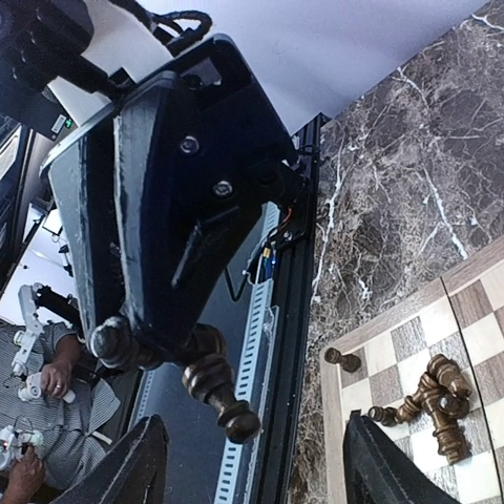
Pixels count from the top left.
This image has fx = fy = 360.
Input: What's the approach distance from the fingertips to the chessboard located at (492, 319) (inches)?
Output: 4
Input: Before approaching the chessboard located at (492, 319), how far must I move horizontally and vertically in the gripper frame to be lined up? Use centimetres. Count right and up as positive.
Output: 17, -5
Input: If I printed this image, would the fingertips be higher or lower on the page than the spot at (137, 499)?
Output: higher
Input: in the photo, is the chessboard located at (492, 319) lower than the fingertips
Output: no
